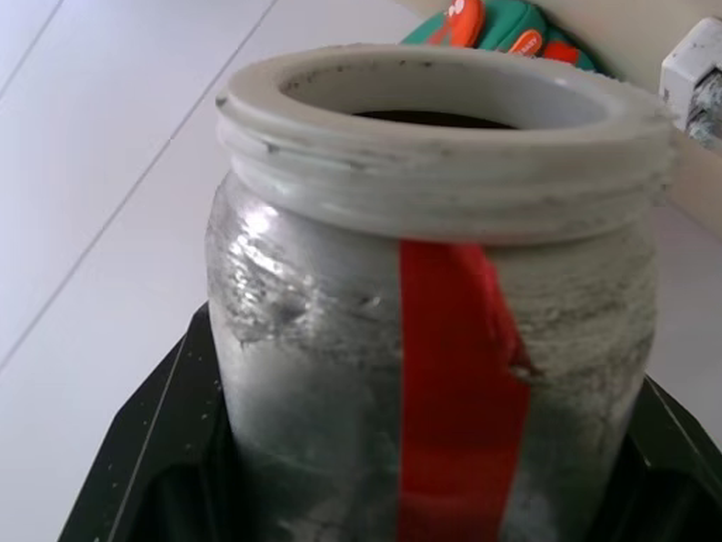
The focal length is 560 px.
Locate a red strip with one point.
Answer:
(459, 393)

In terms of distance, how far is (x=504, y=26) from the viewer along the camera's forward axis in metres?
0.32

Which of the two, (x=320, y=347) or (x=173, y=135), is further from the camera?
(x=173, y=135)

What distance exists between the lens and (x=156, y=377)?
6.7 centimetres

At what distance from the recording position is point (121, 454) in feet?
0.19

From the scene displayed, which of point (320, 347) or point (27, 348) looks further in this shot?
point (27, 348)

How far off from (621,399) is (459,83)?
0.04 m

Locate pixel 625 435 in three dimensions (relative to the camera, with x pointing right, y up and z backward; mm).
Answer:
(30, -19, -64)

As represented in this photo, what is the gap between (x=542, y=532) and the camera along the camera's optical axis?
0.204ft

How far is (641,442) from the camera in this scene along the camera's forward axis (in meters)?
0.06

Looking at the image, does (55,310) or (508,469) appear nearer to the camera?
(508,469)

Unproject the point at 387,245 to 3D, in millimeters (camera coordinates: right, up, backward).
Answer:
(3, 2, -53)

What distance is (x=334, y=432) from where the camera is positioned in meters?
0.06

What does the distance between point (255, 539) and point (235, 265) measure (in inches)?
1.37

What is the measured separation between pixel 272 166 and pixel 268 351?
18mm

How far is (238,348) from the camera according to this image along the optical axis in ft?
0.19

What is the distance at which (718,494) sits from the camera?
6.0 centimetres

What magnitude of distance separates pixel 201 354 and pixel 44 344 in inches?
29.94
